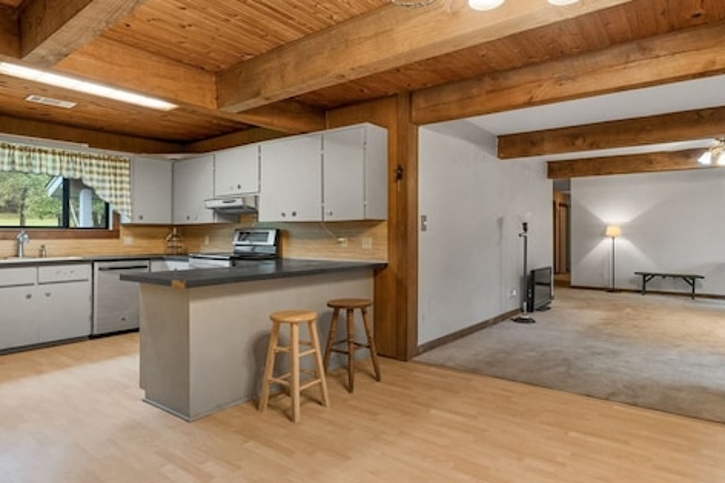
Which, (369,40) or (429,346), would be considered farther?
(429,346)

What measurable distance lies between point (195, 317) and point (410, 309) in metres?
1.96

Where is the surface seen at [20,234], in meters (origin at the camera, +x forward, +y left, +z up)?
(5.08, 3.78, 0.08)

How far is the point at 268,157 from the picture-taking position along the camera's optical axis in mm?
4737

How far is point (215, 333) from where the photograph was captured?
3072 millimetres

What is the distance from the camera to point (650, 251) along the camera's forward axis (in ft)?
28.0

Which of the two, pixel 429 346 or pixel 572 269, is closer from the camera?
pixel 429 346

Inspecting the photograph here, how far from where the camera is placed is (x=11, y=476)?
2275mm

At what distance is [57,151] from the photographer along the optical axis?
206 inches

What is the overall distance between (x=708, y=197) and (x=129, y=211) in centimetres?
948

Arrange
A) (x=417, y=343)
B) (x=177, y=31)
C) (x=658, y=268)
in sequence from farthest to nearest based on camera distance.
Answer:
(x=658, y=268)
(x=417, y=343)
(x=177, y=31)

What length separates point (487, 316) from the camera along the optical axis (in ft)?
18.5

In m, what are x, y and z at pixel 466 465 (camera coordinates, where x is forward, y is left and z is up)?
(2.31, -0.53, -1.14)

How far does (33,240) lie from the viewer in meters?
5.21

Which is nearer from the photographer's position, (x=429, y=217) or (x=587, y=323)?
(x=429, y=217)

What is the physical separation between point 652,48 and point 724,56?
0.41 metres

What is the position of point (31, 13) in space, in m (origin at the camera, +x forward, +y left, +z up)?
(2.51, 1.83, 1.27)

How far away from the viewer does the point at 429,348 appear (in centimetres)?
449

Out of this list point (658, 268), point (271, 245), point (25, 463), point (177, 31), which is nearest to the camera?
point (25, 463)

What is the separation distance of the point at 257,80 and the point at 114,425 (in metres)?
2.48

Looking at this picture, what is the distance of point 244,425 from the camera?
2.82 meters

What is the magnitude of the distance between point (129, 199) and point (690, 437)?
6007mm

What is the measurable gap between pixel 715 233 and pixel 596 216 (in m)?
2.01
